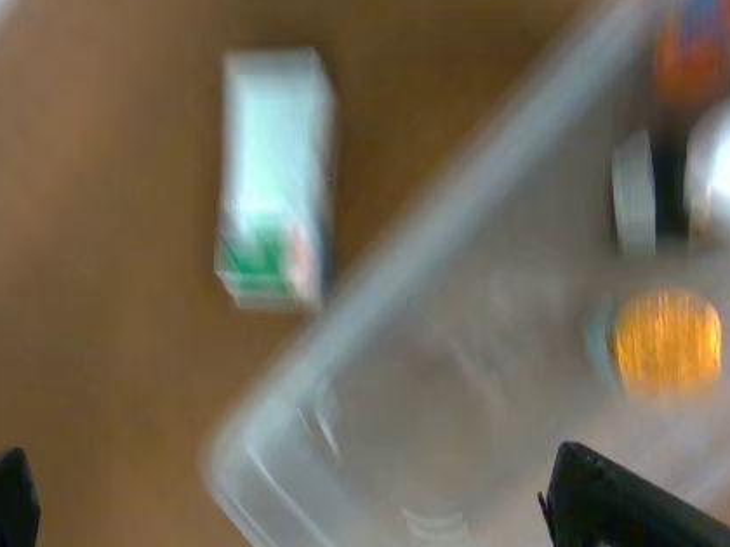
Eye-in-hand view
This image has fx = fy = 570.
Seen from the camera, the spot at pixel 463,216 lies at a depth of 317 millimetres.
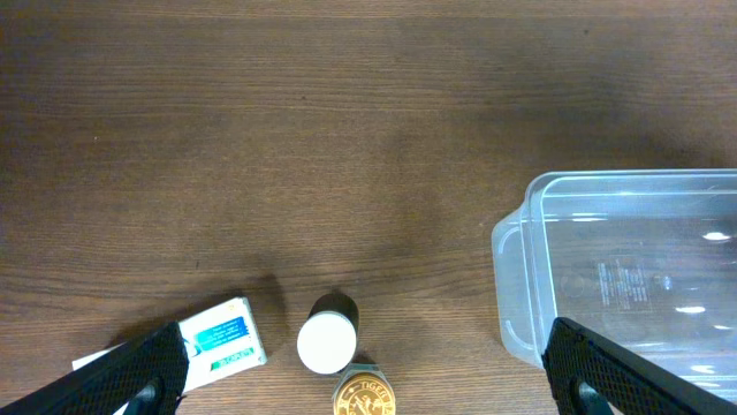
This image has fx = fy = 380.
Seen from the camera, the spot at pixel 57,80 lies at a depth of 343 millimetres.
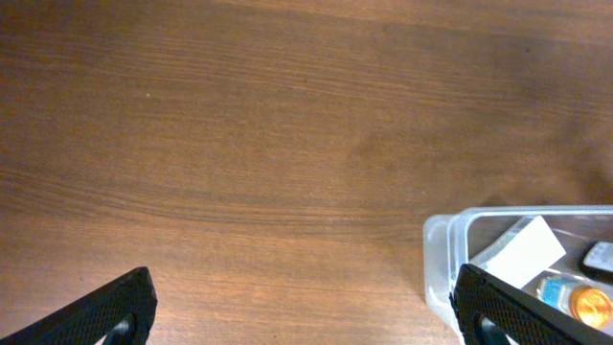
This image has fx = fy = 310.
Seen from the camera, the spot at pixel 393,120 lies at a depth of 383 millimetres.
